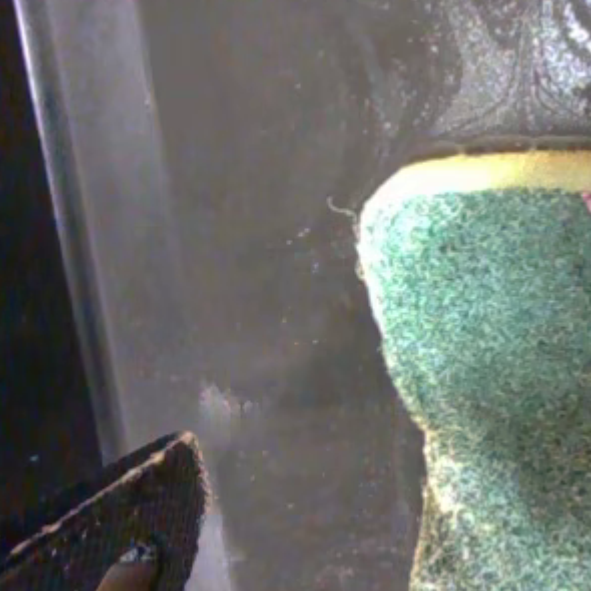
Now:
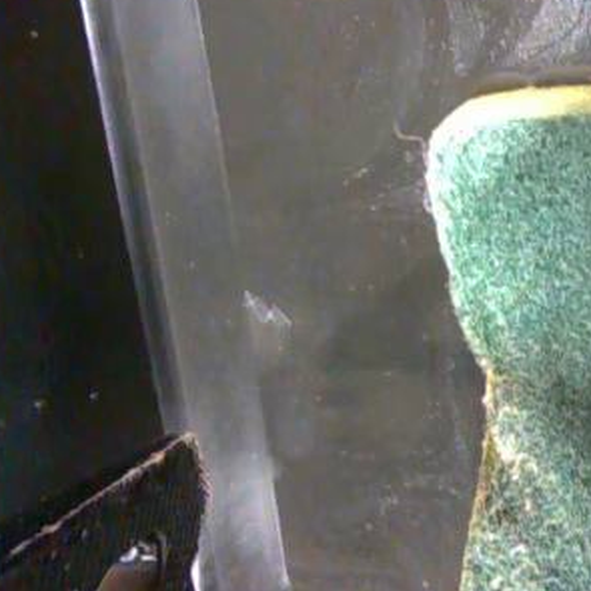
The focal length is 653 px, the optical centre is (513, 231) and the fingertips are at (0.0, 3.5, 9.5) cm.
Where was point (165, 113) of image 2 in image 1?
[112, 173]
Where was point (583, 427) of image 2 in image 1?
[513, 479]
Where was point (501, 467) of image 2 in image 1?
[440, 517]
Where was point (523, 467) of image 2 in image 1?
[461, 517]
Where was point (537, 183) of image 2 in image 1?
[460, 253]
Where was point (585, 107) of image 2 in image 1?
[505, 181]
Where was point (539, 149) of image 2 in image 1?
[461, 222]
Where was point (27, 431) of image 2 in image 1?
out of view
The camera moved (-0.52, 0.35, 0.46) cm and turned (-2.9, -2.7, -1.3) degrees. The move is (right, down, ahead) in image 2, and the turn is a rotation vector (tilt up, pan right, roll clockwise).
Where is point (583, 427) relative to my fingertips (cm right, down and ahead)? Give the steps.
Match in image 1: (513, 479)
Lens distortion: small
With the camera's turn undone = (513, 479) rotated by (2.9, 2.7, 1.3) degrees = (538, 442)
Disparity in x = 538 − 583 = -45 px
Pixels from centre = 538 − 513 = 25 px
Depth = (focal length × move right − pixels from centre × move ahead) / disparity = (653 × (-0.52) − 25 × 0.46) / (-45) = (-339.56 − 11.5) / (-45) = -351.06 / (-45) = 7.8 cm
Right of the camera = (x − centre x) × depth / focal length = (583 − 513) × 7.8 / 653 = 0.8 cm
Down from the camera = (y − centre y) × depth / focal length = (427 − 231) × 7.8 / 653 = 2.3 cm
Offset = (right, down, depth) − fingertips = (0.8, 2.3, 7.8) − (0.0, 3.5, 9.5) = (0.8, -1.2, -1.7) cm
Between the fingers? maybe
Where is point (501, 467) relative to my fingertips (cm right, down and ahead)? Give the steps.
Match in image 1: (440, 517)
Lens distortion: small
With the camera's turn undone = (440, 517) rotated by (2.9, 2.7, 1.3) degrees = (466, 476)
Disparity in x = 466 − 501 = -35 px
Pixels from centre = 466 − 513 = -47 px
Depth = (focal length × move right − pixels from centre × move ahead) / disparity = (653 × (-0.52) − (-47) × 0.46) / (-35) = (-339.56 − (-21.62)) / (-35) = -317.94 / (-35) = 9.1 cm
Right of the camera = (x − centre x) × depth / focal length = (501 − 513) × 9.1 / 653 = -0.2 cm
Down from the camera = (y − centre y) × depth / focal length = (467 − 231) × 9.1 / 653 = 3.3 cm
Offset = (right, down, depth) − fingertips = (-0.2, 3.3, 9.1) − (0.0, 3.5, 9.5) = (-0.2, -0.2, -0.4) cm
Between the fingers? yes
